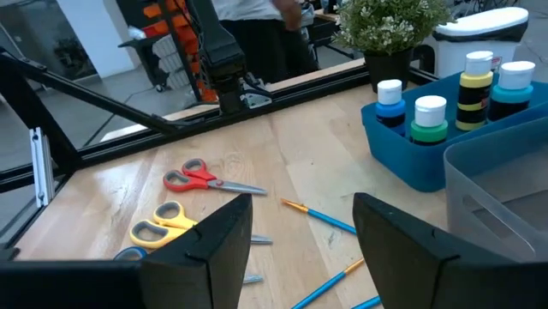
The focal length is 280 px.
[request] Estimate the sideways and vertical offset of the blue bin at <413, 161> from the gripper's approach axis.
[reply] It's 5.2 in right and 2.0 in down in the gripper's frame.
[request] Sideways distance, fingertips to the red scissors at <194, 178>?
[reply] Roughly 5.3 in left.
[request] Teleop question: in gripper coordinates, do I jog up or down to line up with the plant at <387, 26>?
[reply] In the gripper's frame, the vertical direction toward the plant at <387, 26> is up.
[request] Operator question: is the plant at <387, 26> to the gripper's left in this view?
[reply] No
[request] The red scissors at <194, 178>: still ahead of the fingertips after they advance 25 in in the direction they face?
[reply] No
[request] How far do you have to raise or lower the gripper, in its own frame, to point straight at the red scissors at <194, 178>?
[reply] It's 4.9 in down in the gripper's frame.
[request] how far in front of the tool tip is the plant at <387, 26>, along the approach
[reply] 14.6 in ahead.
